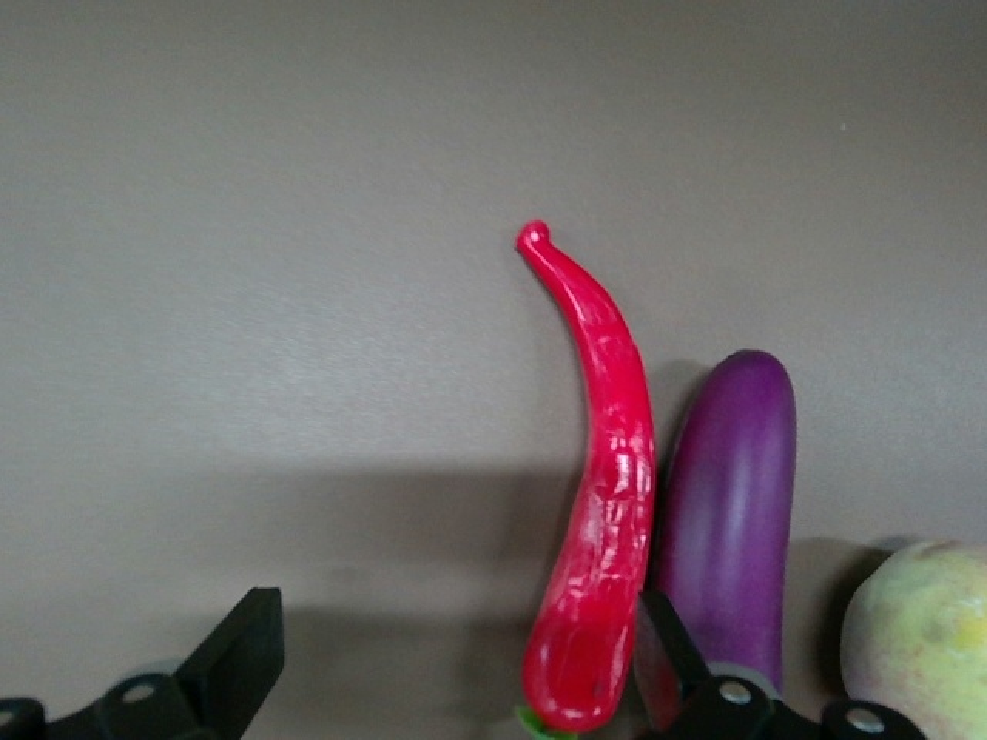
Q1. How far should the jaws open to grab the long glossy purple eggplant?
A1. 0.040 m.

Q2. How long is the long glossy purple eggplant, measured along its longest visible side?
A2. 0.098 m.

